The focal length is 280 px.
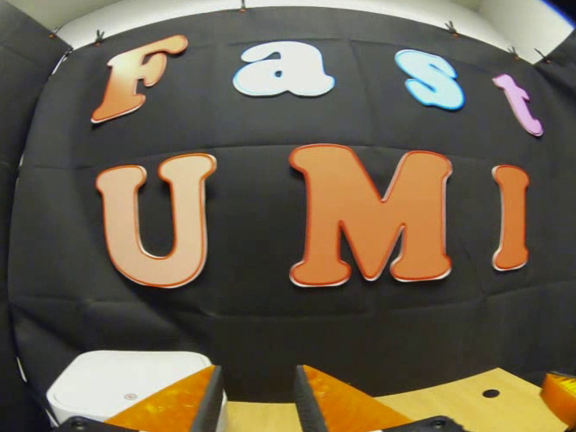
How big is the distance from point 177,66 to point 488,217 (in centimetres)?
79.6

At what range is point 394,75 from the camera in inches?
20.59

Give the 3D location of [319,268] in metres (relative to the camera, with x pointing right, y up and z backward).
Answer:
(0.055, -0.101, -0.465)

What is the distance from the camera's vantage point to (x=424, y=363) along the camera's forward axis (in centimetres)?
47.2

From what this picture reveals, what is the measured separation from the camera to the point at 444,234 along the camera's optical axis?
469mm

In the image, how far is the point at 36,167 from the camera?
1.453 feet

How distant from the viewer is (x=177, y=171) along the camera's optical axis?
0.49 m

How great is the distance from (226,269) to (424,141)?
0.48 metres

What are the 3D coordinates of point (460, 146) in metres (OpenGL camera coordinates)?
(0.376, 0.176, -0.497)

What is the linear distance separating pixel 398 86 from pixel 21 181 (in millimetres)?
908

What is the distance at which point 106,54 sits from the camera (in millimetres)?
558

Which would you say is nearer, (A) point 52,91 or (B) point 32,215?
(B) point 32,215

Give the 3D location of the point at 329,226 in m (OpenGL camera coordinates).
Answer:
(0.072, -0.020, -0.474)

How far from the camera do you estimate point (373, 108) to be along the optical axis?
1.664 feet

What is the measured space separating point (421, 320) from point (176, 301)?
1.587ft

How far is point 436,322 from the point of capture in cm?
46.9

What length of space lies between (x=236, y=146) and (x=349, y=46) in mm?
405

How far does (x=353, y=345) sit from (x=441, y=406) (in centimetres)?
31.5

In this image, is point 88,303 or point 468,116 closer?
point 88,303

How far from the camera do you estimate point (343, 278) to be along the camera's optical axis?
18.19 inches
